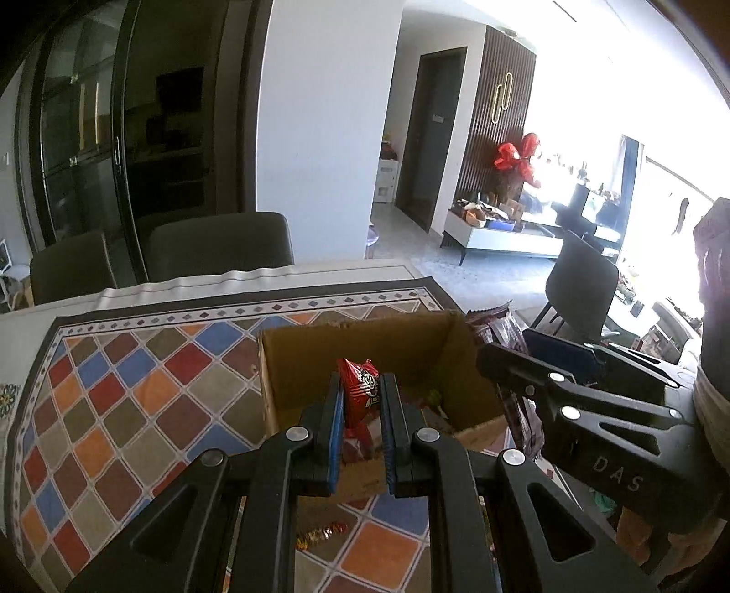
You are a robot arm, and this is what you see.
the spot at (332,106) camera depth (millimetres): 1011
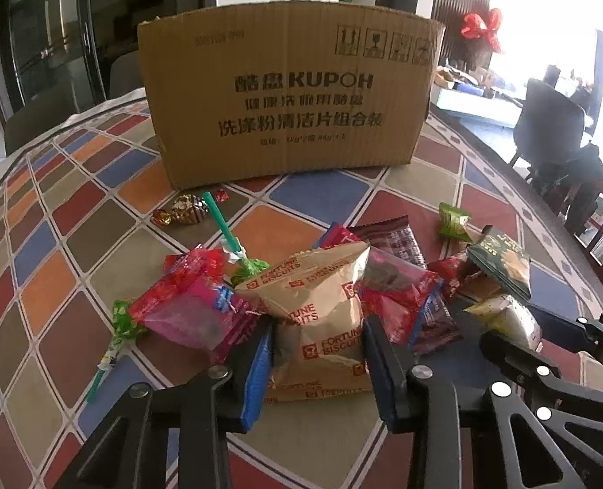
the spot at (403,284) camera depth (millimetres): 138
